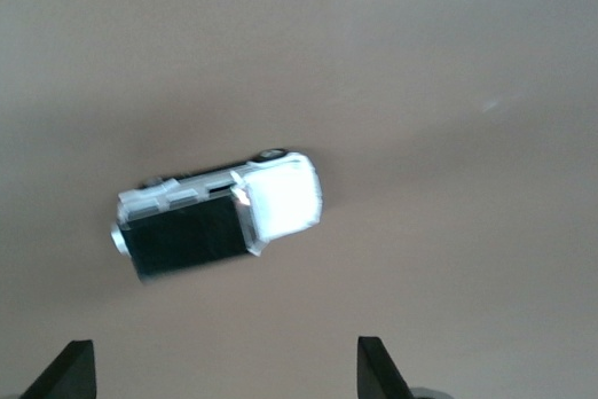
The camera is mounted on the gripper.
1. Say how the jaws should travel, in their own frame, to arrive at the jeep. Tell me briefly.
1.2 cm left, 2.8 cm up and 10.2 cm forward, relative to the hand.
